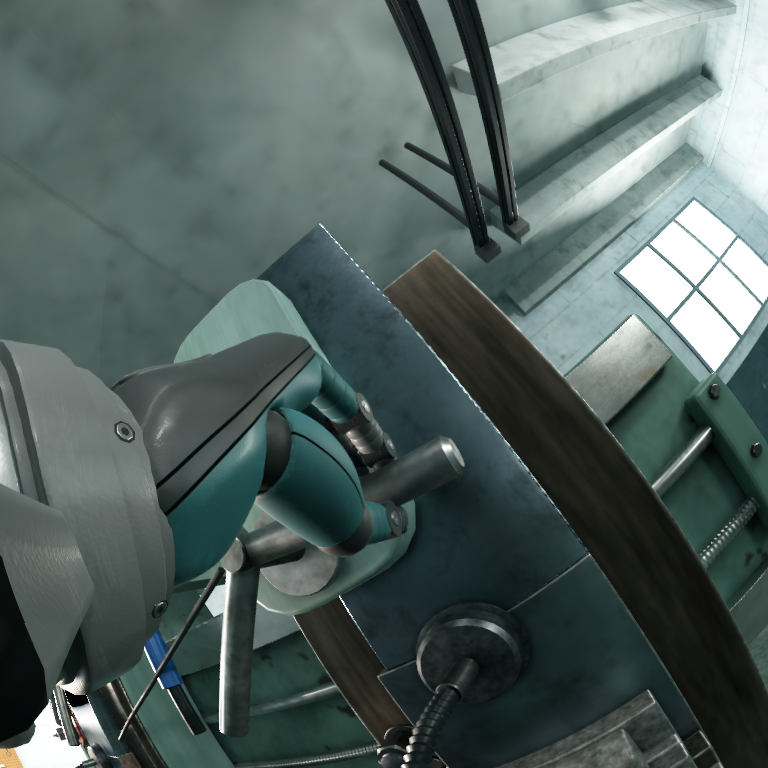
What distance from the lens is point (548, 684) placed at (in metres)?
0.188

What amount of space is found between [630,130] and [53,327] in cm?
427.5

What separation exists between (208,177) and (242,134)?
229 millimetres

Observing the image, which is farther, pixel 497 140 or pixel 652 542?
pixel 497 140

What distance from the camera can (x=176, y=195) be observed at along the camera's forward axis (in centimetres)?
119.4

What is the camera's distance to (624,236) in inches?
122.71

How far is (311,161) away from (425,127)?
2.114 feet

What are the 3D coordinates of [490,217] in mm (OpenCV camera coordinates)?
(784, -1225, 2397)

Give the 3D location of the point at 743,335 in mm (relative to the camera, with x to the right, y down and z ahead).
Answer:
(3605, -486, 2330)

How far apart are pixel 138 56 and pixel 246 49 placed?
405 millimetres

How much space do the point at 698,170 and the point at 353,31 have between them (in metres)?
4.872

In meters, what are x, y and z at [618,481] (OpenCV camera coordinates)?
(0.197, 0.082, 0.253)

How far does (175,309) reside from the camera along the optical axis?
5.319 ft

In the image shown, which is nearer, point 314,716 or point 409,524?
point 409,524

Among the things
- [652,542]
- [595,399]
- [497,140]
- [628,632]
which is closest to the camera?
[628,632]

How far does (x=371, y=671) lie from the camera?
0.275 metres

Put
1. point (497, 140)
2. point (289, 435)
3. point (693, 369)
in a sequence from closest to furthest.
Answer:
point (289, 435) < point (497, 140) < point (693, 369)

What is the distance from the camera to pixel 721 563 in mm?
317

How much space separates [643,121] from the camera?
204.6 cm

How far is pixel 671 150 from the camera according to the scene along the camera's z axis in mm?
2884

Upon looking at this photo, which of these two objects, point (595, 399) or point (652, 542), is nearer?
point (652, 542)

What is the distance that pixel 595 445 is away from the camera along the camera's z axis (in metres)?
0.269

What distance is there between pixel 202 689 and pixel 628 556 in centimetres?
89.2
